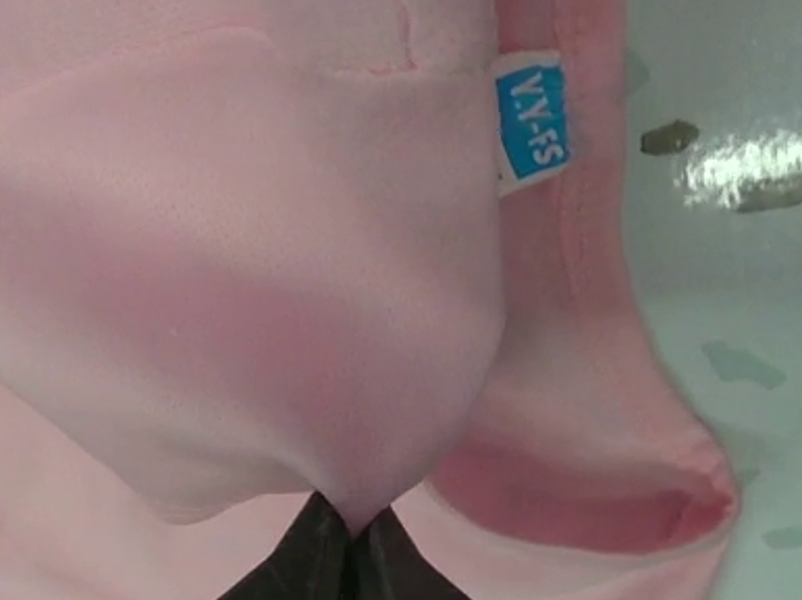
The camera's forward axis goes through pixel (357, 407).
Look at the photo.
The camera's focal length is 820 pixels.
Input: How far and in which direction is the small blue tag from the gripper's fingertips? Give it as x, y, z in centimetres using camera axes x forward, y left, z up.
Output: 0.2, -3.4, 7.8
